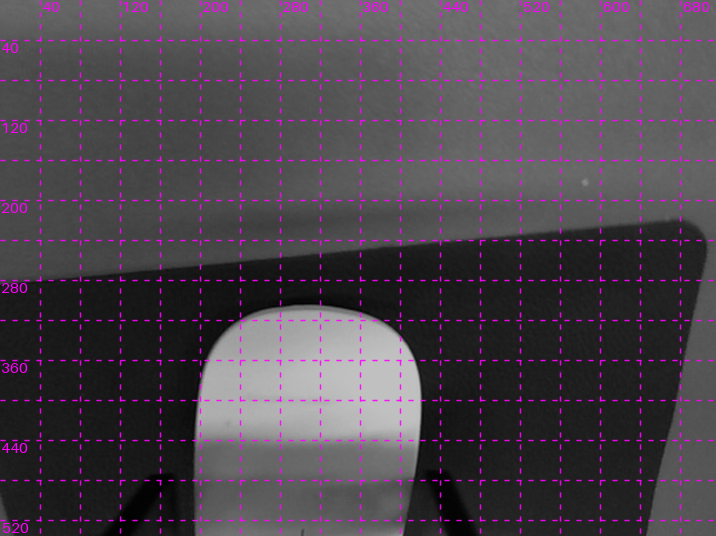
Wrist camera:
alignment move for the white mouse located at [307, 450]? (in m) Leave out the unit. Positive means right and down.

+0.003, -0.021

